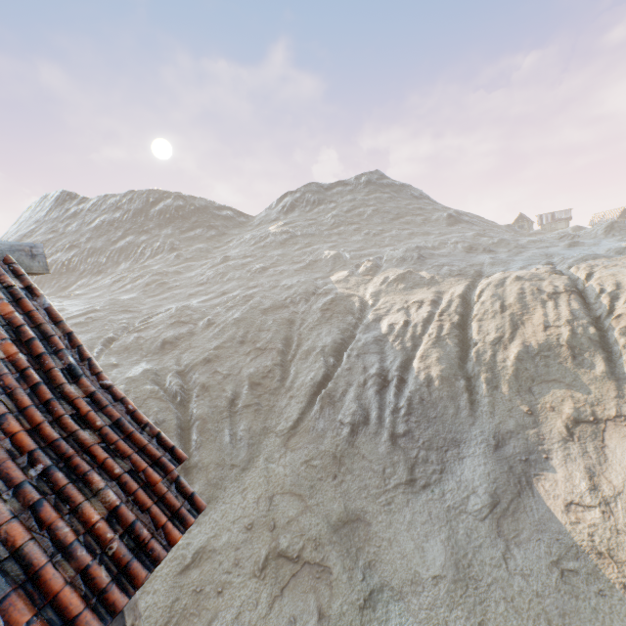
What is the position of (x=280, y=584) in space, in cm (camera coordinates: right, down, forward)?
(-150, 1243, 1434)

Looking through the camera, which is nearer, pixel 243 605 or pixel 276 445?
pixel 243 605

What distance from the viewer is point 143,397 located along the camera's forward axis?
2548 cm

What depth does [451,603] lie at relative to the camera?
13.0 meters

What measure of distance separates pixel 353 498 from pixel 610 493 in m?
12.5

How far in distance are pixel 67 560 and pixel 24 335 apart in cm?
223

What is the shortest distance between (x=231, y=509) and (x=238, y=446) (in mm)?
4505

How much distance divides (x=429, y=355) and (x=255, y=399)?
15.0 m

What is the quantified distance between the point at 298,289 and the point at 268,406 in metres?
23.4

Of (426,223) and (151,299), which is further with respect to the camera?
(426,223)

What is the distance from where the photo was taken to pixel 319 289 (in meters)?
45.9

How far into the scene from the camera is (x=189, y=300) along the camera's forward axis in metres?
49.0

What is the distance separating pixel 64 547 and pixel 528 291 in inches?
1409

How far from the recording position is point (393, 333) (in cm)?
3097

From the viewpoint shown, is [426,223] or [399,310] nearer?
[399,310]

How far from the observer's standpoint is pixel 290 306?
135ft

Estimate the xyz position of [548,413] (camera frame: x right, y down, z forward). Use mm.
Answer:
(14796, 6306, 19688)

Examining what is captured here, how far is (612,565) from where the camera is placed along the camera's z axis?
42.0 ft

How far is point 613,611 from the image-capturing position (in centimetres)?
1160

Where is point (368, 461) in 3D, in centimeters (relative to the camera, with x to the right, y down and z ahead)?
(348, 934, 1973)

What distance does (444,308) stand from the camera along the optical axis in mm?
32531

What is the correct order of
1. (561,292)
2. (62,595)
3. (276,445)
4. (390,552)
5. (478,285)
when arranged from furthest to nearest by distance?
1. (478,285)
2. (561,292)
3. (276,445)
4. (390,552)
5. (62,595)

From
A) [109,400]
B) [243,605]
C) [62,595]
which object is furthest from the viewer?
[243,605]
